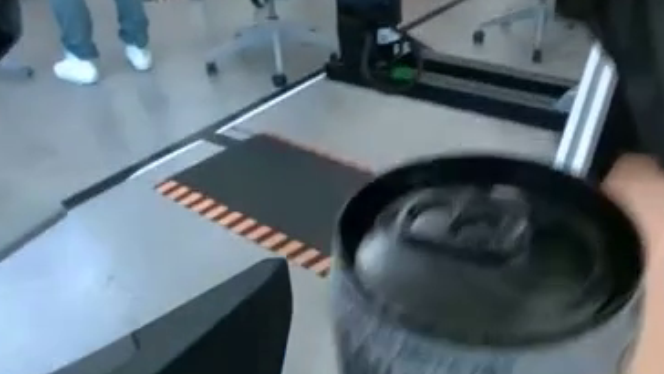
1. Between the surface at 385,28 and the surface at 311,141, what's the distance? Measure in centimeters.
173.3 centimeters
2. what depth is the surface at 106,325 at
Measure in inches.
59.9 inches
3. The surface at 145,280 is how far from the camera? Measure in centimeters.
165.6 centimeters
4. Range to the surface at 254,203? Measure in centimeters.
191.9 centimeters
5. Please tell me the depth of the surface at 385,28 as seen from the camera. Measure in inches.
21.0 inches
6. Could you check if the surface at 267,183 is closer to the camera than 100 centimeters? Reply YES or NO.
NO
